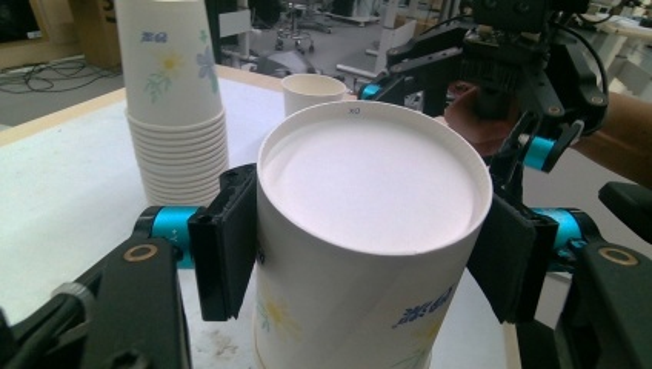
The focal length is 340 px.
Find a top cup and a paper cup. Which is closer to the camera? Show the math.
Top cup: pixel (166, 46), depth ≈ 20.9 cm
Paper cup: pixel (374, 183), depth ≈ 7.5 cm
Comparison: 7.5 < 20.9
Answer: paper cup
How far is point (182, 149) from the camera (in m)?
0.245
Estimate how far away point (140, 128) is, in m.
0.236
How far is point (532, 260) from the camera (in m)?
0.071
